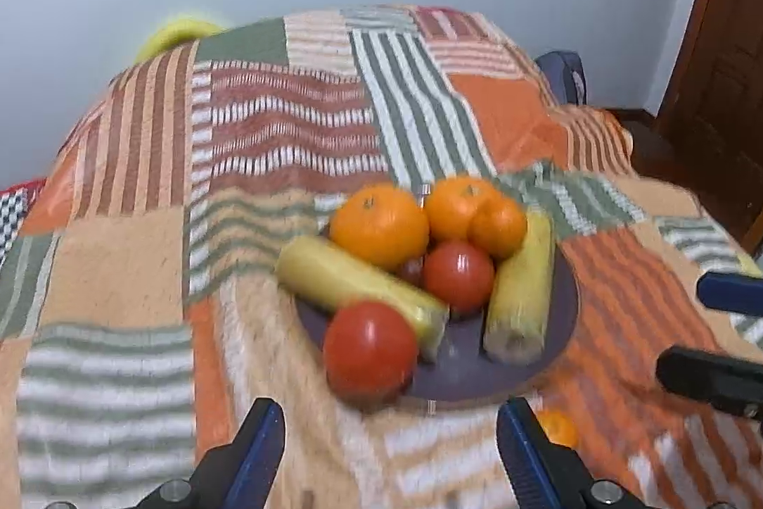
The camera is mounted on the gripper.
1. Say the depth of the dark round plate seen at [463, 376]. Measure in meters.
0.247 m
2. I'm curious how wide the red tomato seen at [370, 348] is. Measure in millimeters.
46 mm
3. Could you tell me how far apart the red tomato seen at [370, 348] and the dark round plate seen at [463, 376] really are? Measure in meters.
0.073 m
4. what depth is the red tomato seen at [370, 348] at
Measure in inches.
7.9 in
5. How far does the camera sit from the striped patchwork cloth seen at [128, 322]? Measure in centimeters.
26.1 cm
